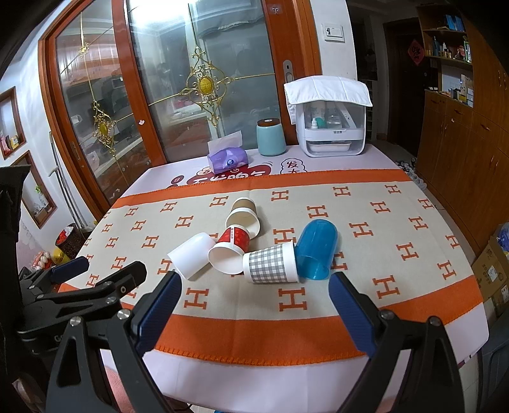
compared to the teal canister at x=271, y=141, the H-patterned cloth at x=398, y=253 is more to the right in this shot.
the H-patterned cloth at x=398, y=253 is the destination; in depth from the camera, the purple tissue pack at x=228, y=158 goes closer
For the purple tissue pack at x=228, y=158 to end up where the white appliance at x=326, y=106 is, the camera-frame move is 33.9 cm to the right, 17.1 cm up and 10.6 cm back.
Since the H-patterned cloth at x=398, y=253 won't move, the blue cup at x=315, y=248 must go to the right in the image to meet it.
